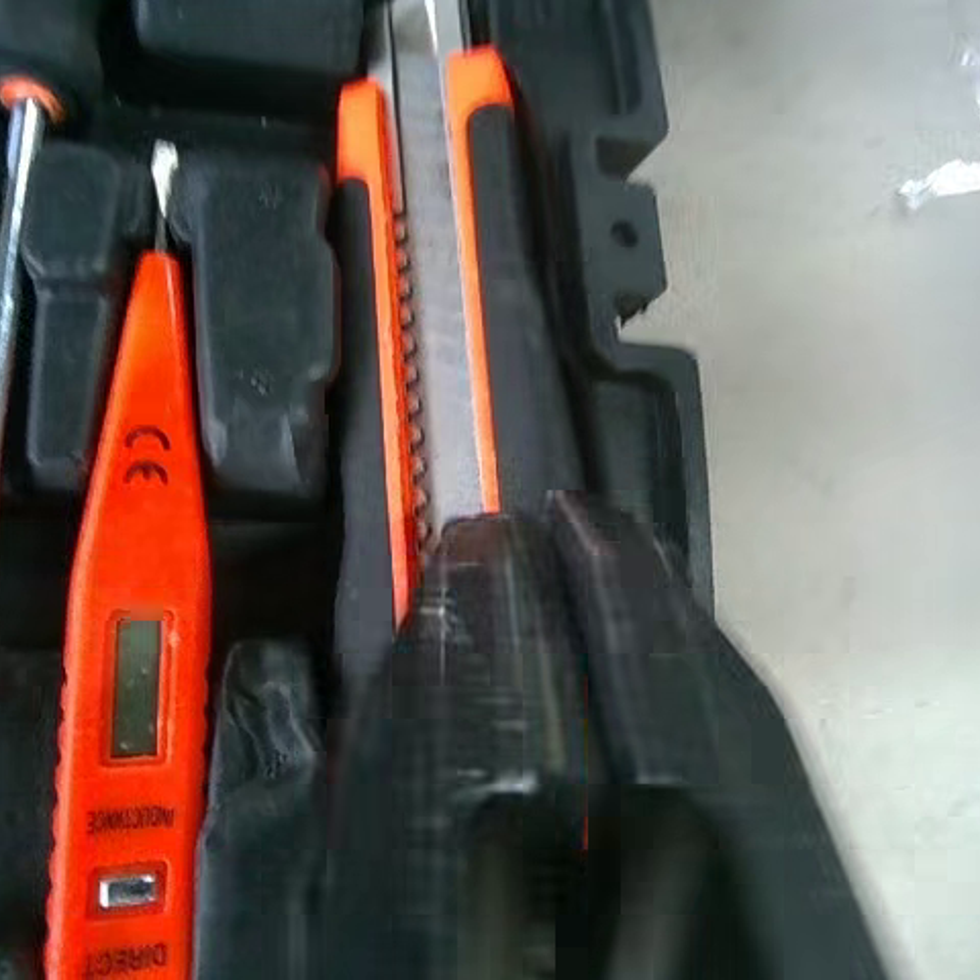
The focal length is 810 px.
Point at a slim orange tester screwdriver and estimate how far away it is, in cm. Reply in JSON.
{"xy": [127, 815], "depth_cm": 8.5}
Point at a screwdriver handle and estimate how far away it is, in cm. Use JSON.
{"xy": [33, 50], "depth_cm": 10.3}
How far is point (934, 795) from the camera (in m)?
0.137
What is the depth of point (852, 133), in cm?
16.7
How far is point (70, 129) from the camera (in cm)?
10.9
